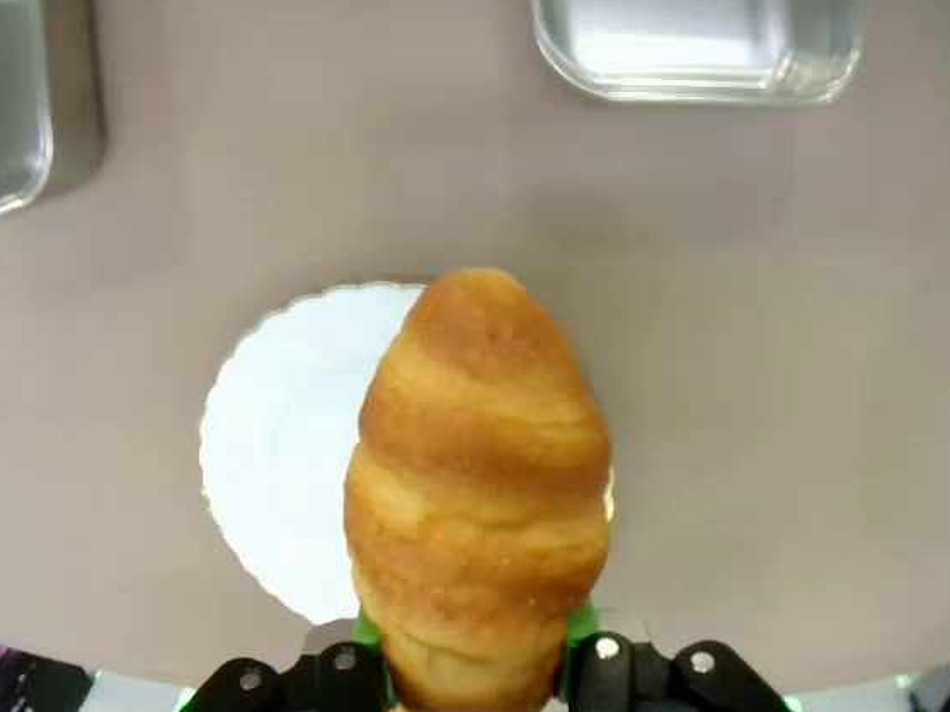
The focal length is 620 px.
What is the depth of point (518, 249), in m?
0.270
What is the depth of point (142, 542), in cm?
38.1
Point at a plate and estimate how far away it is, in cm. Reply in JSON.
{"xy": [283, 402], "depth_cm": 30.9}
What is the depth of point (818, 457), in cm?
28.8
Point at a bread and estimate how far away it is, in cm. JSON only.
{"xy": [475, 477], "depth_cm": 9.5}
